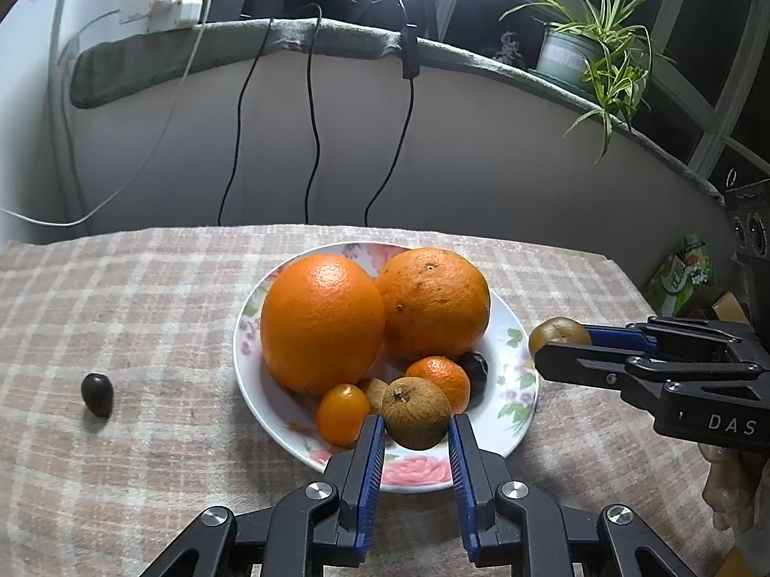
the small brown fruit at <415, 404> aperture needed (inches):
0.9
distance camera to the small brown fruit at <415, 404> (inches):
4.6
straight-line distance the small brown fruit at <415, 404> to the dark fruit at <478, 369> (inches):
3.7
